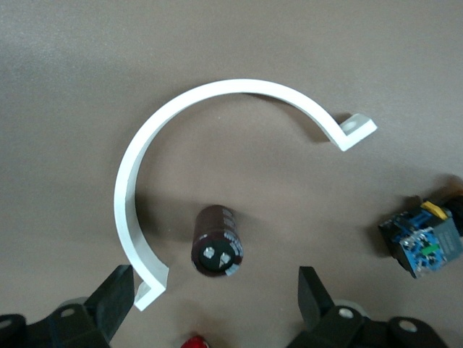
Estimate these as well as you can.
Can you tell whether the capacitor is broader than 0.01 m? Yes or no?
yes
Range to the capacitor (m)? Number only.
0.156
